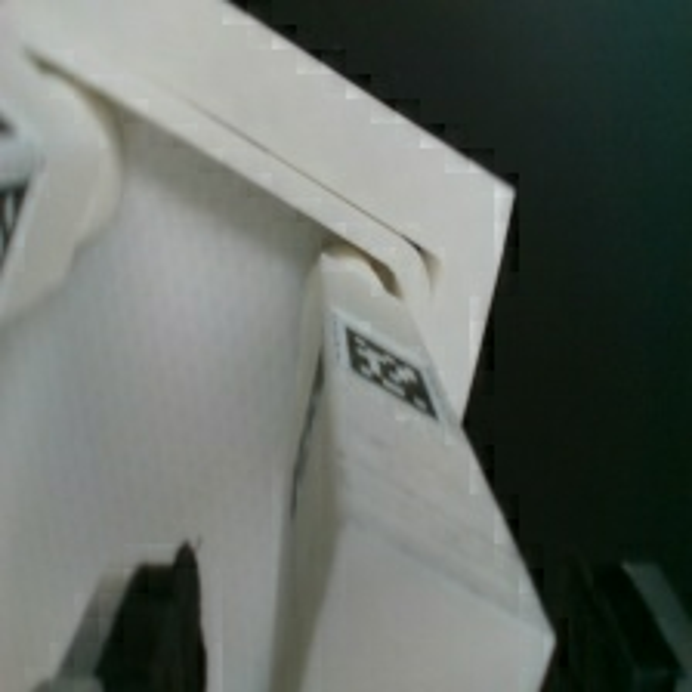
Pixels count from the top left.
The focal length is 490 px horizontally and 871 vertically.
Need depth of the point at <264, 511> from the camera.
20.4 cm or so.
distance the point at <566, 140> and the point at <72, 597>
It's about 22.7 cm.
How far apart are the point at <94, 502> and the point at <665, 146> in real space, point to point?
approx 24.8 cm
